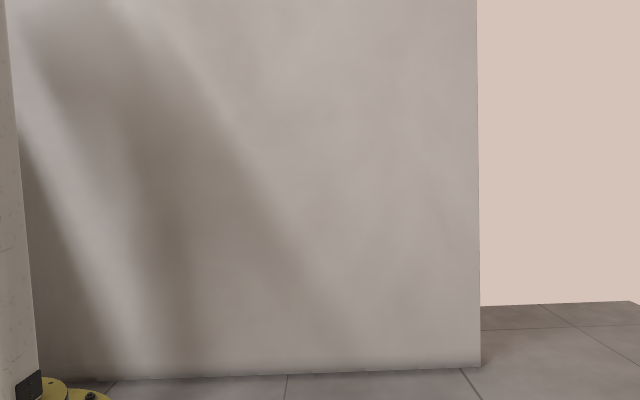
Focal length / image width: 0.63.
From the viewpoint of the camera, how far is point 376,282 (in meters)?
0.933

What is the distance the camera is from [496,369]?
935 millimetres

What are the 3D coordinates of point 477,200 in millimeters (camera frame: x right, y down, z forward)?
(355, 1, 918)

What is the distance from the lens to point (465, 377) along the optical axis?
2.971 ft

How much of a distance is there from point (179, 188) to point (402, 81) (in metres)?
0.552

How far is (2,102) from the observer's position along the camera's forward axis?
2.039 feet

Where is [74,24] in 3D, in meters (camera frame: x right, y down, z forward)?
(-0.539, -0.385, 0.894)

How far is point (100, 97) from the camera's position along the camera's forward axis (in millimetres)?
905

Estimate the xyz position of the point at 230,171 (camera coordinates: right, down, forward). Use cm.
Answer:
(-20.1, -6.4, 91.6)

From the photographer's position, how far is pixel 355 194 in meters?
0.918

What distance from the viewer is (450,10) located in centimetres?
88.9

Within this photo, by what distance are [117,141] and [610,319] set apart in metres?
1.424

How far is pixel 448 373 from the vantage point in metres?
0.926

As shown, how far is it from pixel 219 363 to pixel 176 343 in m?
0.110

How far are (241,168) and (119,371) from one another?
1.821 feet

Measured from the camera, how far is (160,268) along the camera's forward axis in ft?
3.059

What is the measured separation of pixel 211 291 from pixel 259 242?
0.523 feet

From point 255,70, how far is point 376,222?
433mm
